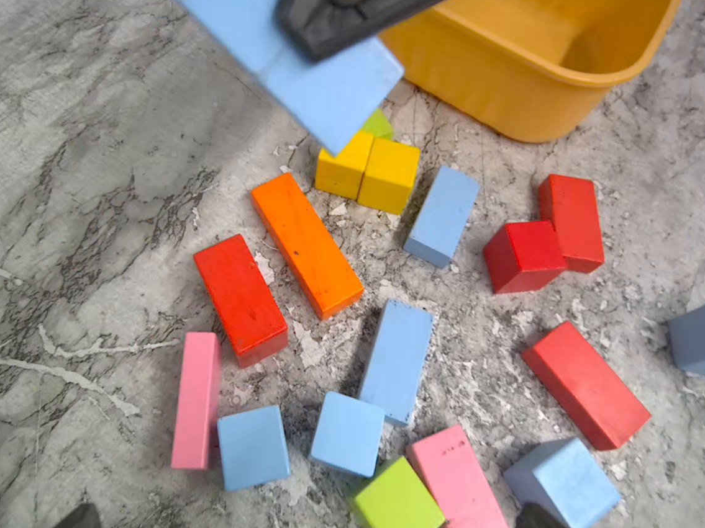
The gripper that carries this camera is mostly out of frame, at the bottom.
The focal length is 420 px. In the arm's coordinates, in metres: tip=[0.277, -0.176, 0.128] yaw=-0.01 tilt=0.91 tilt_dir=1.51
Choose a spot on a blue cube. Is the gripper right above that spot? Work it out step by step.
Blue cube: at (255, 461)
Where the gripper would land: (284, 508)
Gap right in the picture ≈ -0.013 m
Gap up in the picture ≈ 0.018 m
Picture right, in the arm's axes = (cos(yaw), sin(yaw)) = (cos(-0.01), sin(-0.01)) = (1.000, -0.010)
Picture up, in the arm's axes = (-sin(yaw), cos(yaw)) = (0.010, 1.000)
Move = gap right * picture right + gap up * picture up = -0.013 * (1.000, -0.010) + 0.018 * (0.010, 1.000) = (-0.013, 0.018) m
New position = tip + move = (0.277, -0.176) + (-0.013, 0.018) = (0.264, -0.158) m
Length of the move = sqrt((-0.013)^2 + 0.018^2) = 0.022 m
Lined up (within 0.02 m)? 0.022 >= 0.02, so no
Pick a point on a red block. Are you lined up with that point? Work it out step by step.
Red block: at (582, 381)
Where the gripper would land: (284, 508)
Gap right in the picture ≈ 0.154 m
Gap up in the picture ≈ 0.055 m
Picture right, in the arm's axes = (cos(yaw), sin(yaw)) = (cos(-0.01), sin(-0.01)) = (1.000, -0.010)
Picture up, in the arm's axes = (-sin(yaw), cos(yaw)) = (0.010, 1.000)
Move = gap right * picture right + gap up * picture up = 0.154 * (1.000, -0.010) + 0.055 * (0.010, 1.000) = (0.155, 0.053) m
New position = tip + move = (0.277, -0.176) + (0.155, 0.053) = (0.432, -0.123) m
Length of the move = sqrt(0.155^2 + 0.053^2) = 0.164 m
Lined up (within 0.02 m)? 0.164 >= 0.02, so no
